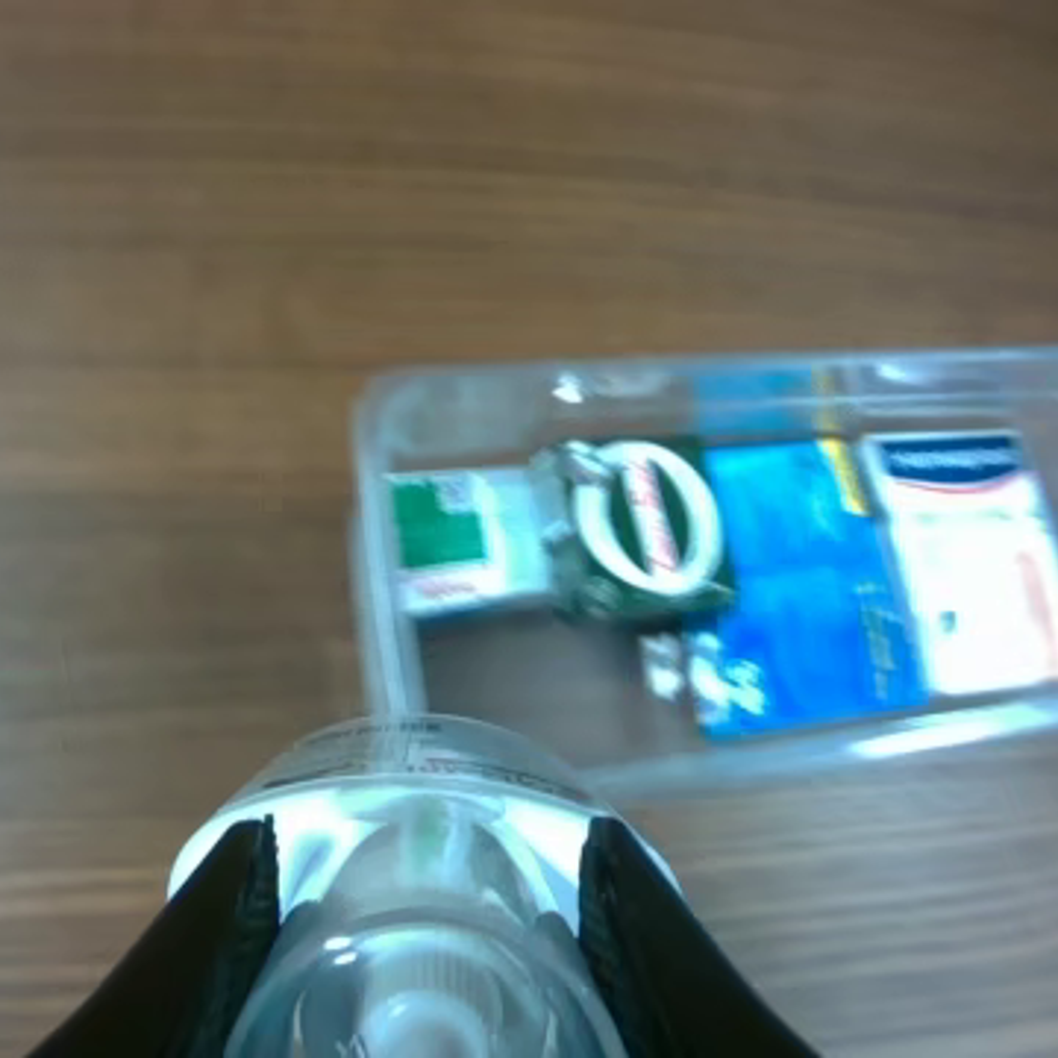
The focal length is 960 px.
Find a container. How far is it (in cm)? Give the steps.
Position in the image: (524, 665)
Endpoints: (808, 355), (823, 764)
Size in the image = sqrt((823 - 808)^2 + (764 - 355)^2) = 409 px
Actual size: about 16.6 cm
Distance from the camera = focal length * actual size / size in the image = 960 * 16.6 / 409 = 39.0 cm
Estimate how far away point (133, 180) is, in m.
0.39
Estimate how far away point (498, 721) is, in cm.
36.4
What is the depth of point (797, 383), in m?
0.38
